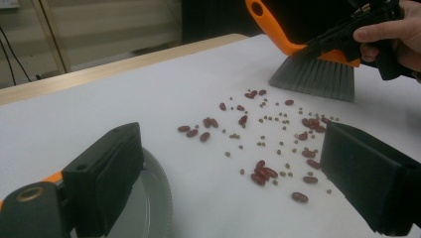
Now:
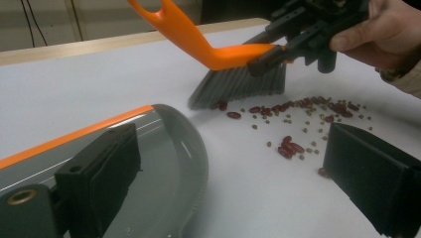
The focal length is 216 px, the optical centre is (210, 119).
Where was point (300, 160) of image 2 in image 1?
[273, 185]
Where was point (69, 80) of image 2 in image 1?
[37, 123]
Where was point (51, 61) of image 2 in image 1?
[18, 104]
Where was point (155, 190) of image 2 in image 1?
out of view
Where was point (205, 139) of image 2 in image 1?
[176, 173]
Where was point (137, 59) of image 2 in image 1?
[109, 91]
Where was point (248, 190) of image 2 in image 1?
[220, 227]
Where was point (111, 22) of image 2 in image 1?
[93, 46]
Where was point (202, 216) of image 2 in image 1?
out of view
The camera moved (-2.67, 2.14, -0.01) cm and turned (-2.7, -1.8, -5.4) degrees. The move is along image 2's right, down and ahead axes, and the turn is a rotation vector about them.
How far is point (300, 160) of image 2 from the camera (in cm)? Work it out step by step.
Match in image 1: (273, 185)
Lens distortion: small
Corrected for the turn = (273, 185) rotated by (2.7, 1.8, 5.4) degrees = (273, 180)
Shift in x = 273 - 300 = -27 px
Pixels from centre = 273 - 210 = 63 px
Depth = (focal length * move right - pixels from centre * move ahead) / shift = (216 * (-2.67) - 63 * (-0.01)) / (-27) = (-576.72 - (-0.63)) / (-27) = -576.09 / (-27) = 21.3 cm
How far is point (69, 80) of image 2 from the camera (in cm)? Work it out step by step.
Match in image 1: (37, 123)
Lens distortion: small
Corrected for the turn = (37, 123) rotated by (2.7, 1.8, 5.4) degrees = (48, 97)
Shift in x = 48 - 69 = -21 px
Pixels from centre = 48 - 210 = -162 px
Depth = (focal length * move right - pixels from centre * move ahead) / shift = (216 * (-2.67) - (-162) * (-0.01)) / (-21) = (-576.72 - 1.62) / (-21) = -578.34 / (-21) = 27.5 cm
